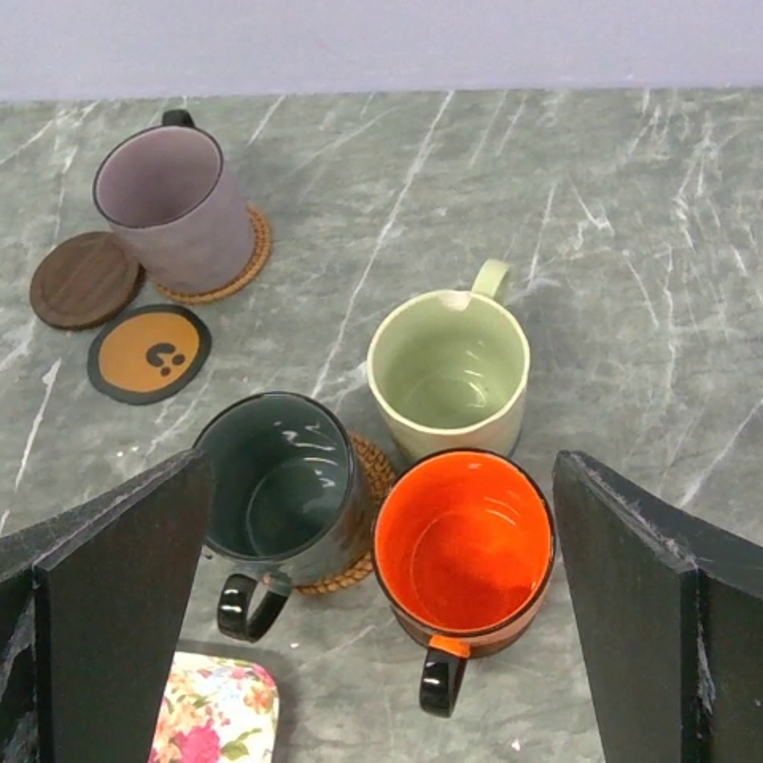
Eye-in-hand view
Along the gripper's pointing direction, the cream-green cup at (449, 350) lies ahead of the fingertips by 0.20m.
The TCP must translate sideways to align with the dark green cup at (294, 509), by 0.06m to the left.
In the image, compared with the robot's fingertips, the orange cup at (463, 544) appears lower.
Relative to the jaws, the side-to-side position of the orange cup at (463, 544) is 0.04m to the right.
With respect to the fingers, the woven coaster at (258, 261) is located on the left.
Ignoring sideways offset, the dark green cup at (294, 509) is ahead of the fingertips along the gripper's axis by 0.13m.
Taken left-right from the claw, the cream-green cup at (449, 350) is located 0.03m to the right.
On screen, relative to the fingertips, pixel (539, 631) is lower.
